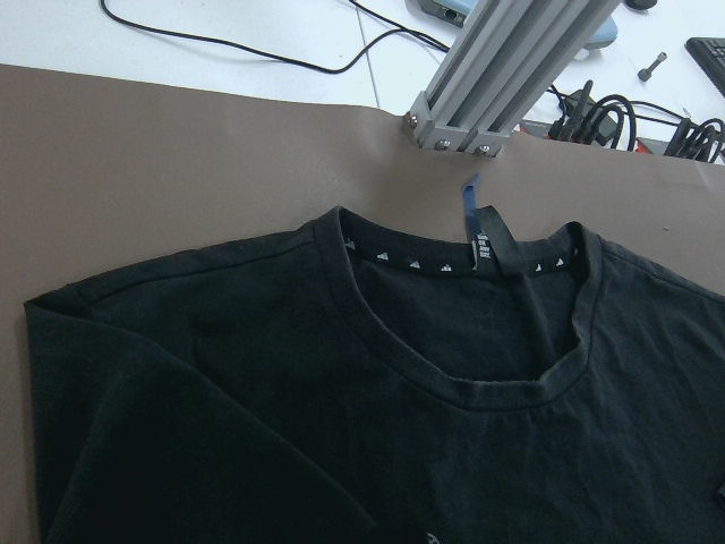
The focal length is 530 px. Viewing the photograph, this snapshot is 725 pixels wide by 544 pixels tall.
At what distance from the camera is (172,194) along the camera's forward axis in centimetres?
28.7

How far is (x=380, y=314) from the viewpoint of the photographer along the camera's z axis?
0.953 ft

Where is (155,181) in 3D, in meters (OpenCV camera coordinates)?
(-0.113, -0.051, 0.286)

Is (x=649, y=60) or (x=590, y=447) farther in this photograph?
(x=649, y=60)

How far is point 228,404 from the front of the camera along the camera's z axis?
0.242m

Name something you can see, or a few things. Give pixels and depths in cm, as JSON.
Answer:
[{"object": "aluminium post", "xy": [499, 79], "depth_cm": 31.5}]

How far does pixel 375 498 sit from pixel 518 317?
141mm

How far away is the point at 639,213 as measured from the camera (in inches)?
16.45

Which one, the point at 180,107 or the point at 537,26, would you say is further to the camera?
the point at 180,107

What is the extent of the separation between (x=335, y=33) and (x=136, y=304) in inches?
16.59

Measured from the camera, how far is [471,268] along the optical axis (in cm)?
32.4

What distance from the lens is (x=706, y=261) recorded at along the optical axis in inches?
16.54

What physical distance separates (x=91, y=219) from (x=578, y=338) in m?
0.285

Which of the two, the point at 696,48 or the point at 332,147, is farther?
the point at 696,48

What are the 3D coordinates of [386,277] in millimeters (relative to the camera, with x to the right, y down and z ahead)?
(14, 1, 305)

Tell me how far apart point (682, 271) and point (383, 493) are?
30.2 cm

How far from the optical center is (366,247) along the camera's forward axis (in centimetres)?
30.7

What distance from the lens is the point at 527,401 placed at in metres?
0.293
